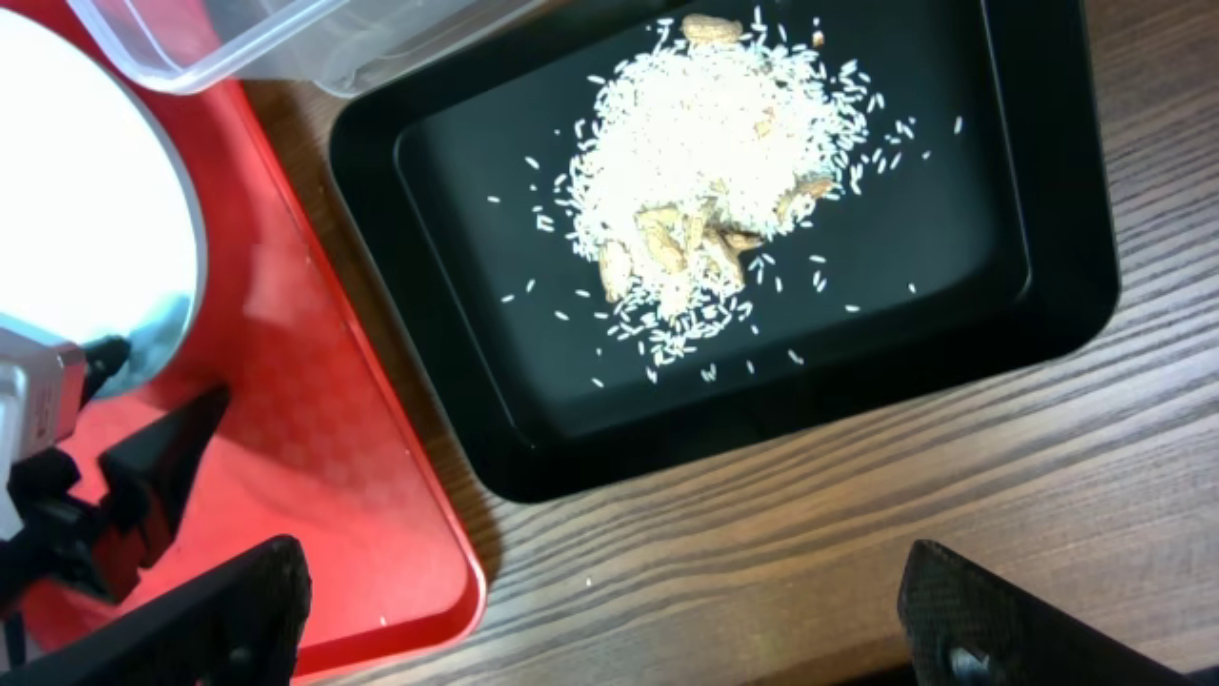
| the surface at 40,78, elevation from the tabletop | 2.0 centimeters |
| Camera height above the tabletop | 28.1 centimeters |
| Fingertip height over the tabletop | 20.2 centimeters |
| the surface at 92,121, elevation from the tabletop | 2.0 centimeters |
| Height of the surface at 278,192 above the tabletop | 0.0 centimeters |
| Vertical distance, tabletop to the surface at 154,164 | 2.3 centimeters |
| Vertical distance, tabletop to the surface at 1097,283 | 2.8 centimeters |
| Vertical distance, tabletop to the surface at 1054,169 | 1.9 centimeters |
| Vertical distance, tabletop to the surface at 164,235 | 2.0 centimeters |
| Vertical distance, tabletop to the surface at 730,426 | 1.6 centimeters |
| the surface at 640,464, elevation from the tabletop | 2.3 centimeters |
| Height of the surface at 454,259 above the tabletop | 0.0 centimeters |
